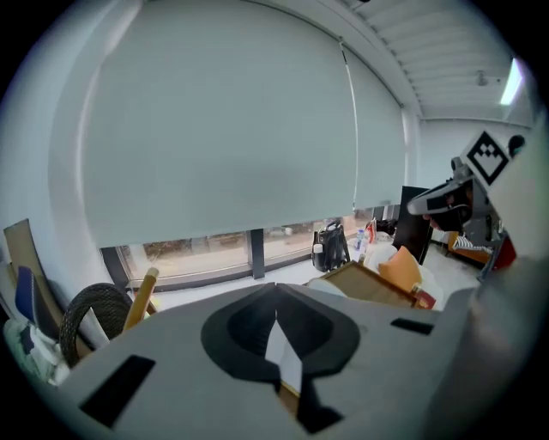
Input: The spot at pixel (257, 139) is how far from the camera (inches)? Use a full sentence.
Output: The z-distance from the camera to the spot at pixel (257, 139) is 22.5in.
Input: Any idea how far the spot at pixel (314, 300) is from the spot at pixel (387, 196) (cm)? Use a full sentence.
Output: Measured point to point, the spot at pixel (314, 300) and the spot at pixel (387, 196) are 197.4cm apart.
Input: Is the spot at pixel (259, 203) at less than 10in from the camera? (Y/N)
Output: N
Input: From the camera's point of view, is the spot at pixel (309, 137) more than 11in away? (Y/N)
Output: Y
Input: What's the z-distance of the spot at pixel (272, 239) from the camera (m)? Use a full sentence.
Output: Relative to the camera, the spot at pixel (272, 239) sits at a depth of 1.132m.
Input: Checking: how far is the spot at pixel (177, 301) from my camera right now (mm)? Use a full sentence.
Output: The estimated depth of the spot at pixel (177, 301) from the camera is 569mm.
